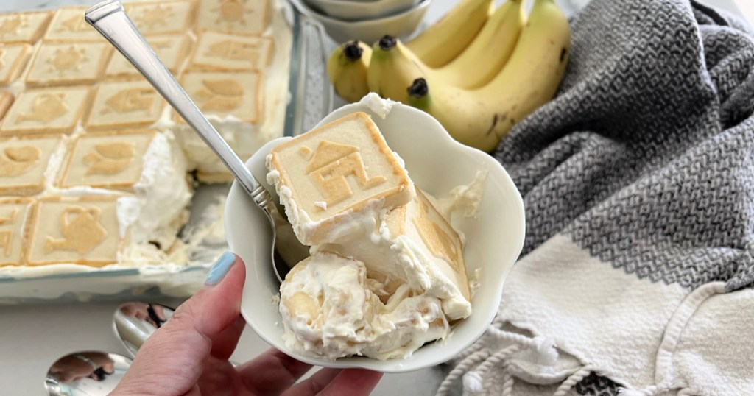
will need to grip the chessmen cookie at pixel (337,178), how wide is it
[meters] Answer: 0.045 meters.
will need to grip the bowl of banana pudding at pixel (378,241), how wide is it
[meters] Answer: 0.117 meters.
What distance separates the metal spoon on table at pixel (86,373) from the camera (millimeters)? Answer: 425 millimeters.
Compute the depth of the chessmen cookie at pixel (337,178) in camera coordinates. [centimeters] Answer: 32.1 centimeters.
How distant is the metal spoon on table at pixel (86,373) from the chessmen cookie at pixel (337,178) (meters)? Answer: 0.205 meters.
